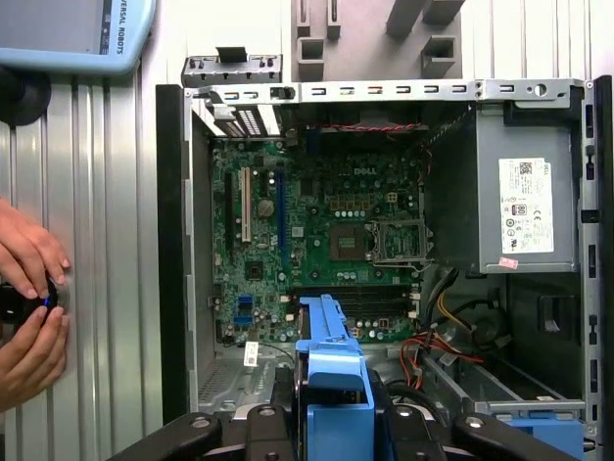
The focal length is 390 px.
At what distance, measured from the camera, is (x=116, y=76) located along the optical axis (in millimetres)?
458

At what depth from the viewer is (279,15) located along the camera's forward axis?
482mm

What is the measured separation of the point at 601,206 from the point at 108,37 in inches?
20.78

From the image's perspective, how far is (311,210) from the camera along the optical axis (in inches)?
17.94

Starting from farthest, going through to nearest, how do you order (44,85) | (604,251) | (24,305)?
(44,85), (24,305), (604,251)

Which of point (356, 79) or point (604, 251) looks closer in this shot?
point (604, 251)

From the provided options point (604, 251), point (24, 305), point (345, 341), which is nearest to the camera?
point (345, 341)

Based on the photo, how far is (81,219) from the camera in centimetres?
47.8

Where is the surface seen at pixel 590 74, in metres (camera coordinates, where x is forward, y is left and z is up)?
(0.478, -0.351, 0.193)

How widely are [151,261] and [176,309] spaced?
0.200 meters

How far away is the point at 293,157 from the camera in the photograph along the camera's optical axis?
45.8cm

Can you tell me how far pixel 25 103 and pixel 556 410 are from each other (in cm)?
64.4

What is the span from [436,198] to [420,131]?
0.365 feet

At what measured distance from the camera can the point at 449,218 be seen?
38.1 centimetres

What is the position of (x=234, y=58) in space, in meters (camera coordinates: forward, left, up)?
(0.347, 0.065, 0.154)

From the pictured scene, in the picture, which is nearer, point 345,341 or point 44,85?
point 345,341

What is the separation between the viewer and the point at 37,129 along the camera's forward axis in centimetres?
47.9

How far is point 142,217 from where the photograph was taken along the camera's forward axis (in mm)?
478

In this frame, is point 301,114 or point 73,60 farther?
point 73,60

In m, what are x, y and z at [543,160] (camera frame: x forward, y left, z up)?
(0.316, -0.194, 0.058)

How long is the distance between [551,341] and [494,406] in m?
0.115

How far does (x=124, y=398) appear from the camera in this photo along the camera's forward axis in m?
0.476

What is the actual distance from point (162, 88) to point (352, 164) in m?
0.229
